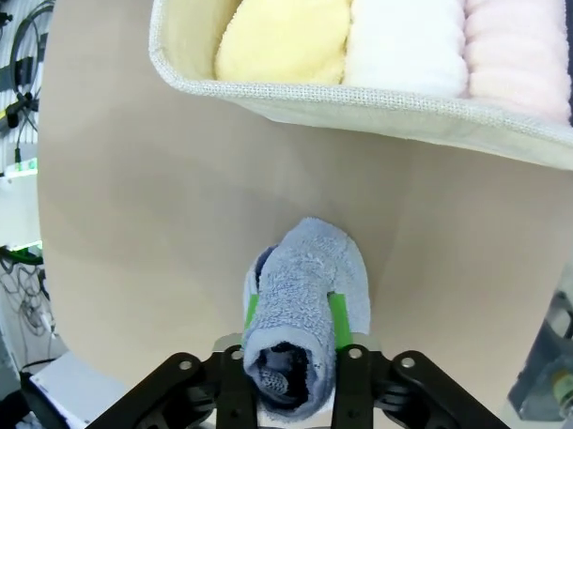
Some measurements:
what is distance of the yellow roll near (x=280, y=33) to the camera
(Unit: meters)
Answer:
~0.167 meters
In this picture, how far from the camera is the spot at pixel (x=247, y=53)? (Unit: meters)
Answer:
~0.172 meters
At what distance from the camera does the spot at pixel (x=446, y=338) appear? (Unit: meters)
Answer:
~0.264 meters
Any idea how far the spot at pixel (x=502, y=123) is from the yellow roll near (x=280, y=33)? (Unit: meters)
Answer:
~0.123 meters
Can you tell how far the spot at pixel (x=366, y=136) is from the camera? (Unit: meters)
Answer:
~0.251 meters
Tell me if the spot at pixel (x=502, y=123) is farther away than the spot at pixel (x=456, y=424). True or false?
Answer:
true
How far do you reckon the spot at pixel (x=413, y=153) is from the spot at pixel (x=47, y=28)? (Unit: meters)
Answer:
~0.709 meters
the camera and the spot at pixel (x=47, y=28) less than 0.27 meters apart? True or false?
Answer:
false
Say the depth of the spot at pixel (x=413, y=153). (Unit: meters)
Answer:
~0.243 meters
